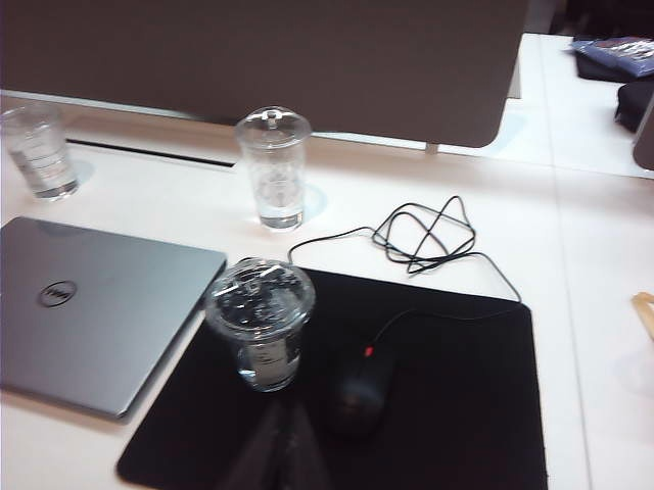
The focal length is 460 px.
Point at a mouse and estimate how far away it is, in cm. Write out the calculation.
Location: (362, 387)
Edge pixels: (346, 436), (376, 344)
Apparent size = √((376 − 346)² + (436 − 344)²) = 97 px
Actual size ≈ 9.8 cm
Depth = focal length × actual size ÷ apparent size = 460 × 9.8 ÷ 97 = 46.5 cm
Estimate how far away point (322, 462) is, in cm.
40.5
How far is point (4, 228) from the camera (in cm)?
64.2
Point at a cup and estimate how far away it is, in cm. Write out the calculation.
Location: (33, 132)
Edge pixels: (25, 105), (49, 199)
Apparent size = √((49 − 25)² + (199 − 105)²) = 97 px
Actual size ≈ 14.0 cm
Depth = focal length × actual size ÷ apparent size = 460 × 14.0 ÷ 97 = 66.4 cm
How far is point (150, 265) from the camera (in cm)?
58.0
